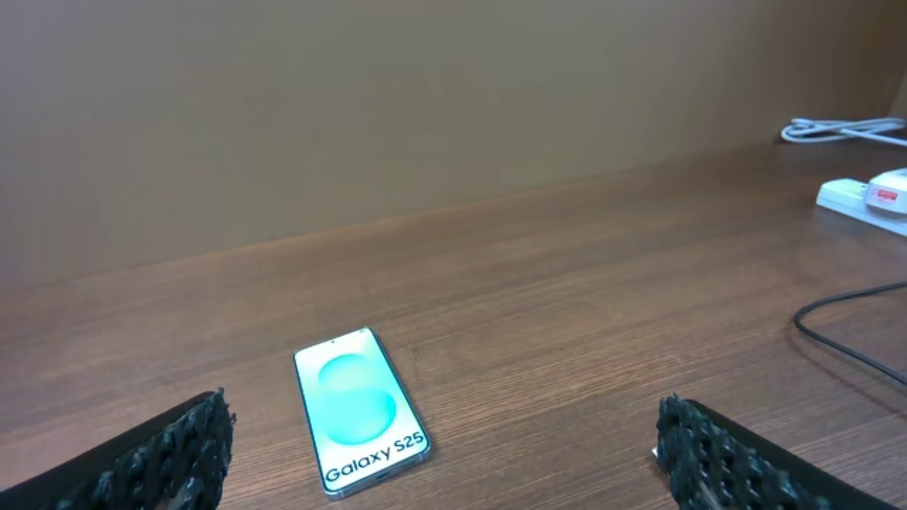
Question: Distance from the jaw tips to the phone at (370,438) along the approach axis, in inches? Format: JSON
Answer: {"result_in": 5.7}

Question: Lateral offset direction of the phone at (370,438) relative to the TCP: left or right? Format: JSON
Answer: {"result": "left"}

Question: need the TCP aimed at the phone at (370,438), camera frame up or down? Format: JSON
Answer: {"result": "down"}

